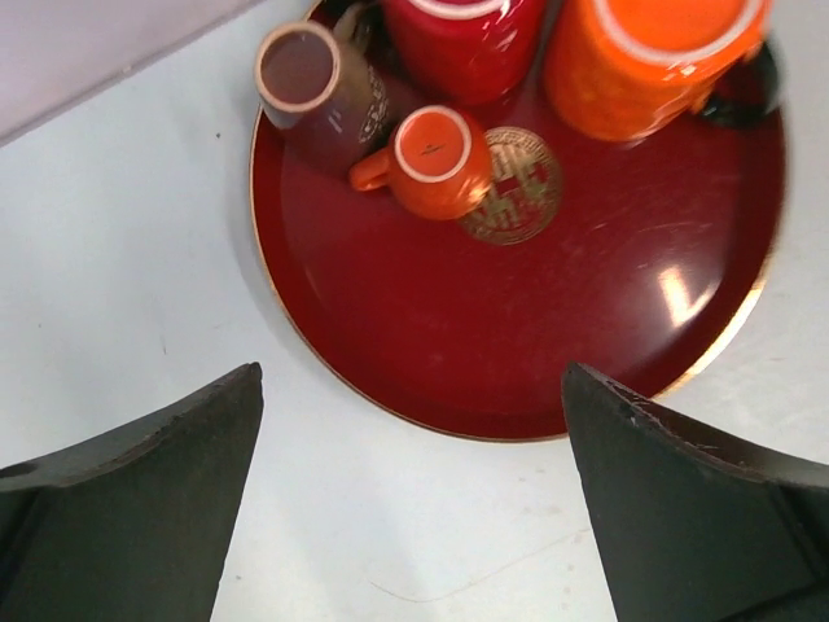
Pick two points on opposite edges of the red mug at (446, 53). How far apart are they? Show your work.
True size ≈ 7.4 cm
Endpoints: (398, 53), (534, 53)
Size in the image = 534 - 398 = 136 px
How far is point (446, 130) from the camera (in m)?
0.255
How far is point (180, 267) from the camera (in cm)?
33.8
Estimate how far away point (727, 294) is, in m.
0.285
